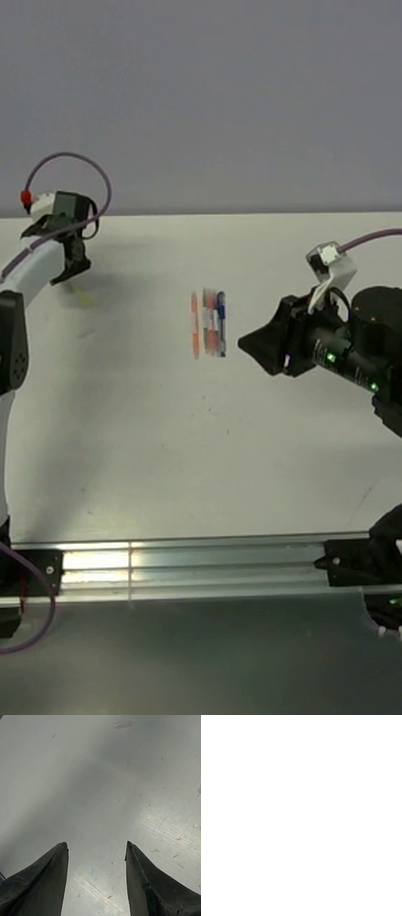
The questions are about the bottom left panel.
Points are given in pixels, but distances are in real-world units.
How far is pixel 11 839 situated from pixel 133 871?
521 mm

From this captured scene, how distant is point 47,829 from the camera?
21.51 inches

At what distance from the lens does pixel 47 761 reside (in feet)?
2.000

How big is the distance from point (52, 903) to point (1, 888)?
2.8cm

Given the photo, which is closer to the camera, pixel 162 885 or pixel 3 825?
pixel 162 885

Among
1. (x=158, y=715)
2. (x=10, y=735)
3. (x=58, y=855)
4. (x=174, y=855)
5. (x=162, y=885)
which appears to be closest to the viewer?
(x=162, y=885)

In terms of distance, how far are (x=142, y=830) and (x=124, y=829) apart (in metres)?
0.033

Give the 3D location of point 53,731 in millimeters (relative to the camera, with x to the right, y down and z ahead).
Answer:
(-110, -195, 632)

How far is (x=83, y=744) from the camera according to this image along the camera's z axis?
0.577 metres

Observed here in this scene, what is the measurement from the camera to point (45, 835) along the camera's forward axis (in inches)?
21.44

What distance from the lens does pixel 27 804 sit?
1.950 ft

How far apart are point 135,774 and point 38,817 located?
0.722 ft

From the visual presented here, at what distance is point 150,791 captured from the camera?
46.9 cm

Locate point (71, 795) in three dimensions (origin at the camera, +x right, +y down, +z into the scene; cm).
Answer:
(-5.9, -3.9, 54.6)

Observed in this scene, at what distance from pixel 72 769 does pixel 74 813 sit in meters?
0.099

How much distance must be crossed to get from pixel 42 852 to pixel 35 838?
0.120 ft

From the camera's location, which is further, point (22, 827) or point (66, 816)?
point (22, 827)

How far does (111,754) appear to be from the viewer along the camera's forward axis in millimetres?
534

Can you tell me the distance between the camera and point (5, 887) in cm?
8.5

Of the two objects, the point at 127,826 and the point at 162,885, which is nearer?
the point at 162,885

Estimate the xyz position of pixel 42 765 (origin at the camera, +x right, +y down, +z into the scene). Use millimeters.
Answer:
(-131, -114, 615)

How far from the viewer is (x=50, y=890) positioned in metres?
0.102

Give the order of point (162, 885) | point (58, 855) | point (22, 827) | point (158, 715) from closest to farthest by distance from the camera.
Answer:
point (162, 885) < point (58, 855) < point (158, 715) < point (22, 827)
